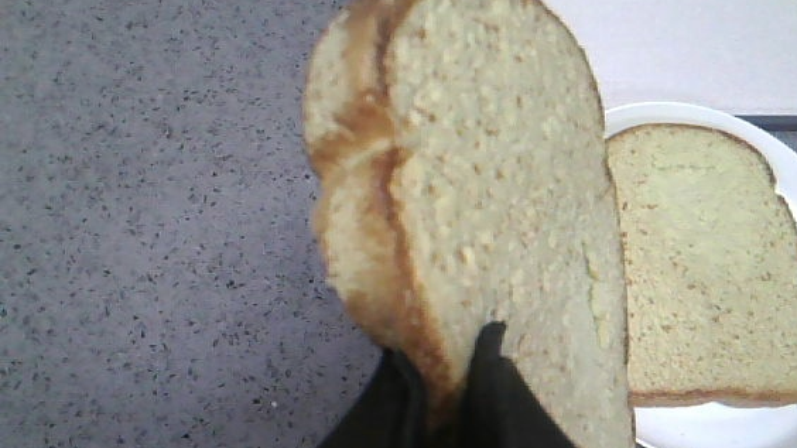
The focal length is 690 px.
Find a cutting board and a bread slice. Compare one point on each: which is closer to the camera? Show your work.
Cutting board: at (680, 19), depth ≈ 41.0 cm
Bread slice: at (727, 329), depth ≈ 30.6 cm
Compare the depths: 30.6 < 41.0
Closer: bread slice
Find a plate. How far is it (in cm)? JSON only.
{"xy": [711, 435], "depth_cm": 30.7}
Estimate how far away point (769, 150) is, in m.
0.361
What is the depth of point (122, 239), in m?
0.298
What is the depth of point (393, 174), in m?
0.106
